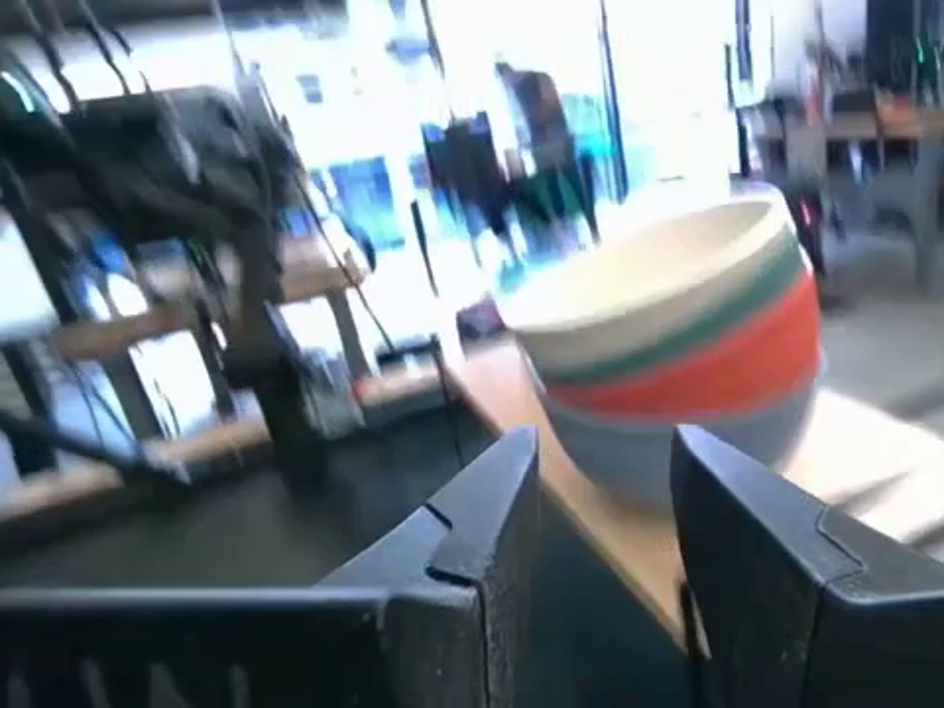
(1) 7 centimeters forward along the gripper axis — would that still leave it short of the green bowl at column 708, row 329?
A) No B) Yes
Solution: B
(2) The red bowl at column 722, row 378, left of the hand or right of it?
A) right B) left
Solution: A
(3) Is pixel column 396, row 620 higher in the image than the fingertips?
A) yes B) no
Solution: B
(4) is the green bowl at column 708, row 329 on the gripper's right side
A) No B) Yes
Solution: B
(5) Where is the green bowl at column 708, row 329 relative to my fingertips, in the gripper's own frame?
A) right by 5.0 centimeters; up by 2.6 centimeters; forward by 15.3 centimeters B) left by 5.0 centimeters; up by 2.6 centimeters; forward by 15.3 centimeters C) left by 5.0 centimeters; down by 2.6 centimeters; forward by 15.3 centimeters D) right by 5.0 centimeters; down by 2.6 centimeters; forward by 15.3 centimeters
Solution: D
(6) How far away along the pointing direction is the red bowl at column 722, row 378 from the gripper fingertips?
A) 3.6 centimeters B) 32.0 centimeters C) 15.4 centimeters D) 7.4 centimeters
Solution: C
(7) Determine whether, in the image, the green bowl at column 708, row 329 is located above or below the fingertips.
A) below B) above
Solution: B
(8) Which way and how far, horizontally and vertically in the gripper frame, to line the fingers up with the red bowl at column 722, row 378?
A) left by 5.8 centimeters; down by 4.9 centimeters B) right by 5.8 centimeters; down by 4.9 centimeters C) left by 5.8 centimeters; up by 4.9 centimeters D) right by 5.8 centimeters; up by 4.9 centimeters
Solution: B
